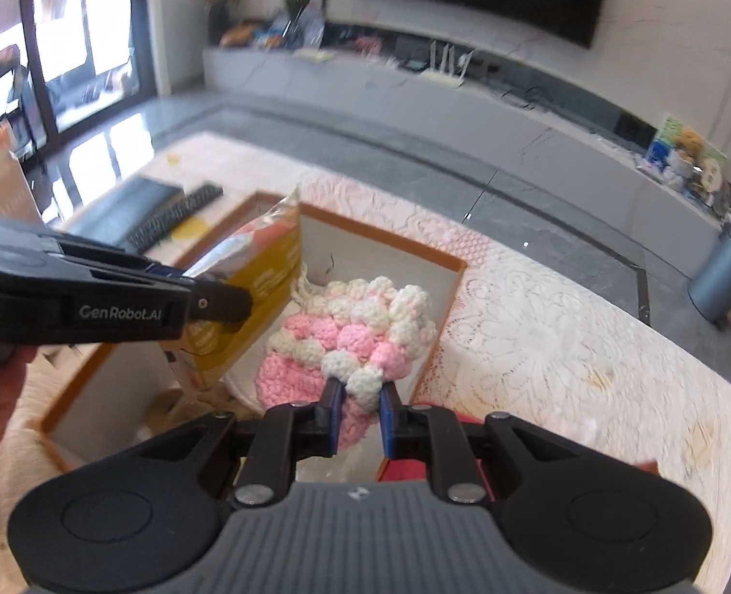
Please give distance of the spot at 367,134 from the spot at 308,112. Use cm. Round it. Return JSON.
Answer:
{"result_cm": 42}
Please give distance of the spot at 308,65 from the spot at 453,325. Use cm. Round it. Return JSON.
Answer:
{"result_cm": 185}
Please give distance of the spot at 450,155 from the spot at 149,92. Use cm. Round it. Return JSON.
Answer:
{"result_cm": 221}
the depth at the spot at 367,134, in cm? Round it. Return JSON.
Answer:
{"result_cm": 165}
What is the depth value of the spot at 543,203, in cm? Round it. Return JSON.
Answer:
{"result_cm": 140}
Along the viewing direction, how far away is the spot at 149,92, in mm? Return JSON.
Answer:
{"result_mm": 2006}
